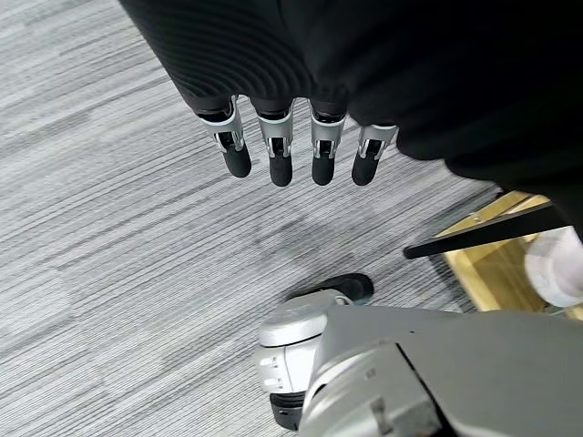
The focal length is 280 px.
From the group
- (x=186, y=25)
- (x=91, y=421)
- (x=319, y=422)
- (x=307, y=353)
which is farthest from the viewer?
(x=91, y=421)

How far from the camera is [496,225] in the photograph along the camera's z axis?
1.114 feet

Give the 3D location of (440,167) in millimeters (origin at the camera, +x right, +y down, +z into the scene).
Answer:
(318, -152, 638)

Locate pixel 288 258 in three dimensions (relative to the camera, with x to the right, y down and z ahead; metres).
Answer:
(-0.020, 0.048, 0.587)

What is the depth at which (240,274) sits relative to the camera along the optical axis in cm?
57.4

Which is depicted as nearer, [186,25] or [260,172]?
[186,25]

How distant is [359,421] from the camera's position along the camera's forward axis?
0.088 metres

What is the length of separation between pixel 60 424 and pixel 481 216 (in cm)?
84.3

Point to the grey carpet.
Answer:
(101, 237)

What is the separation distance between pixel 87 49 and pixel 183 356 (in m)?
0.710

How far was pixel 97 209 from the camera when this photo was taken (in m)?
0.581

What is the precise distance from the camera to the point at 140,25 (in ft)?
0.225

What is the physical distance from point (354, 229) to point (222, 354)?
1.188ft

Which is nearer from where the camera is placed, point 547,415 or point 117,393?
point 547,415

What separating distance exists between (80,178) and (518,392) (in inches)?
29.07

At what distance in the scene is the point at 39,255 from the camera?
0.556m

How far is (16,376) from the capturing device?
518 mm

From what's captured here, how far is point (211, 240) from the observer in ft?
1.913
